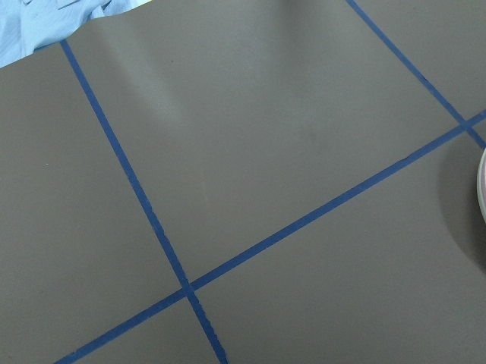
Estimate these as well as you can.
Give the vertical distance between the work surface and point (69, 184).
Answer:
0.0 cm
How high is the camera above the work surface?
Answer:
40.6 cm
